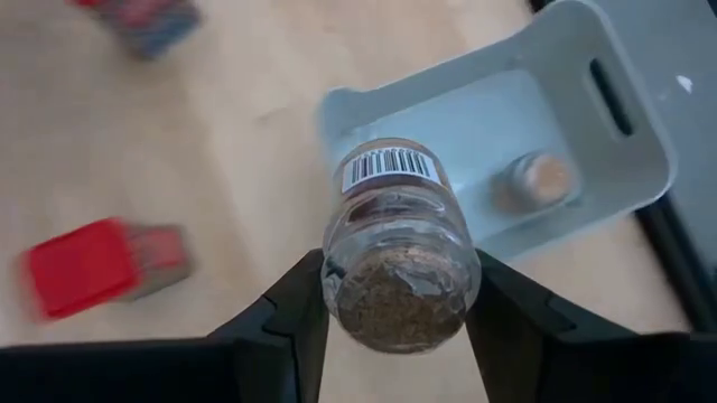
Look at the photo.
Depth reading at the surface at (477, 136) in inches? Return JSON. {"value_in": 11.8}
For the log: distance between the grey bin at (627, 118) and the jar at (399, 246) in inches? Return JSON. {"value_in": 9.4}
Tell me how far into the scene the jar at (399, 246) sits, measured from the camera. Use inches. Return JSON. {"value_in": 3.0}
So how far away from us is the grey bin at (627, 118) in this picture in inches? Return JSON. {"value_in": 9.2}
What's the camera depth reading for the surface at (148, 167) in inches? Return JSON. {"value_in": 12.0}
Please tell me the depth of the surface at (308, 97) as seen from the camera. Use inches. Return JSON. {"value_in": 12.1}
